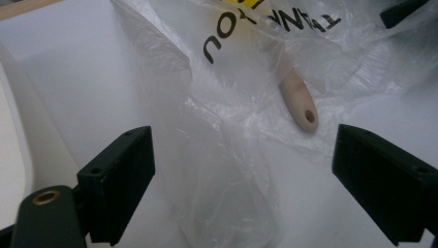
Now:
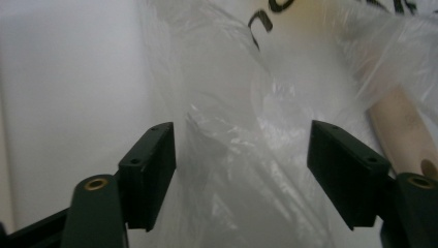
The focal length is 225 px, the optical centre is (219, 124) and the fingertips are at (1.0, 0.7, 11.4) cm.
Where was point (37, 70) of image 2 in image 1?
[64, 93]
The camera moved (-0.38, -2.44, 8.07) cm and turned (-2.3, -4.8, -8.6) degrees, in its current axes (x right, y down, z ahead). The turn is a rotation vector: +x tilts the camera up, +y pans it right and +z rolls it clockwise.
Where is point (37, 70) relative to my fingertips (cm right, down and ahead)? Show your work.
Same point in image 1: (64, 93)
Lens distortion: small
With the camera's turn undone = (64, 93) rotated by (2.3, 4.8, 8.6) degrees = (96, 65)
Disparity in x = 96 − 37 = 59 px
Pixels from centre = 96 − 219 = -123 px
Depth = (focal length × move right − pixels from centre × move ahead) / disparity = (225 × (-0.38) − (-123) × 8.07) / 59 = (-85.5 − (-992.61)) / 59 = 907.11 / 59 = 15.4 cm
Right of the camera = (x − centre x) × depth / focal length = (37 − 219) × 15.4 / 225 = -12.5 cm
Down from the camera = (y − centre y) × depth / focal length = (70 − 124) × 15.4 / 225 = -3.7 cm
Offset = (right, down, depth) − fingertips = (-12.5, -3.7, 15.4) − (1.0, 0.7, 11.4) = (-13.5, -4.4, 4.0) cm
Between the fingers? no
